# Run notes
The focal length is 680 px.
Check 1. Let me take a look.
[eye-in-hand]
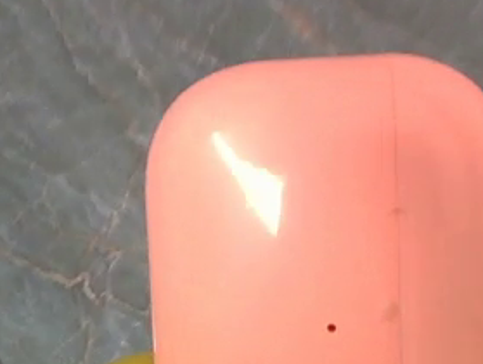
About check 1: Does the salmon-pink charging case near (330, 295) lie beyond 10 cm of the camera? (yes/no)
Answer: no
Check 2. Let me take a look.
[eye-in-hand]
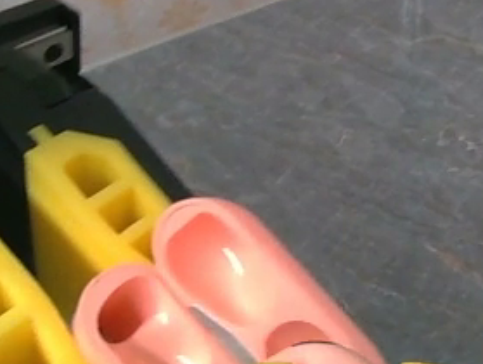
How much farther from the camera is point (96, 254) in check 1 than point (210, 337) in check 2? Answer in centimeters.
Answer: 16 cm
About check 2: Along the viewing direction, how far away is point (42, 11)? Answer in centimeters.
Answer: 18 cm
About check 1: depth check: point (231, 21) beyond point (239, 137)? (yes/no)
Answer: yes
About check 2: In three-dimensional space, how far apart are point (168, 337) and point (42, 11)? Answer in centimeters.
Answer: 10 cm
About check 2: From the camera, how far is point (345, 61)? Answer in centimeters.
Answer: 66 cm
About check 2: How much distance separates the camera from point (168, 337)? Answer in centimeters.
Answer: 14 cm
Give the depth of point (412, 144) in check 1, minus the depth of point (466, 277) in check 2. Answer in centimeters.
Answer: -39 cm
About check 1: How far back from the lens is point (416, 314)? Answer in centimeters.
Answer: 7 cm
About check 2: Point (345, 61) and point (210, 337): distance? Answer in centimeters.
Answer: 55 cm
